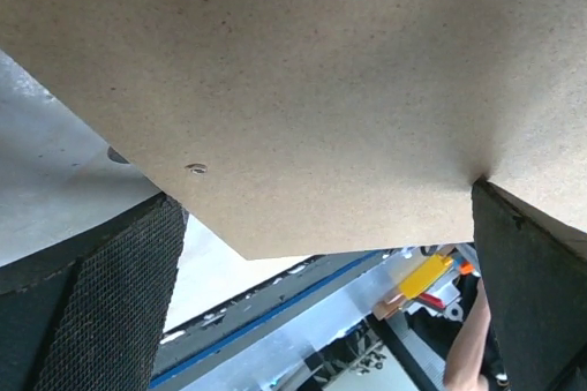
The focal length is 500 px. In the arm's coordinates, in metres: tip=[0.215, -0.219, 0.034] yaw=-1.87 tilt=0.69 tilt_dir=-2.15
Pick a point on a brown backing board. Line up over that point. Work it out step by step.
Brown backing board: at (360, 29)
Spot straight below the gripper: (326, 195)
Gap right in the image ≈ 0.004 m
Gap up in the image ≈ 0.073 m
Image right, in the arm's axes = (cos(yaw), sin(yaw)) = (cos(-1.87), sin(-1.87)) = (-0.295, -0.956)
Image up, in the arm's axes = (-sin(yaw), cos(yaw)) = (0.956, -0.295)
Move = gap right · image right + gap up · image up = 0.004 · (-0.295, -0.956) + 0.073 · (0.956, -0.295) = (0.069, -0.025) m
Goal = tip + move = (0.215, -0.219) + (0.069, -0.025) = (0.284, -0.244) m
Length of the move = √(0.069² + (-0.025)²) = 0.073 m
Lined up before moving (within 0.02 m)? 0.073 ≥ 0.02, so no
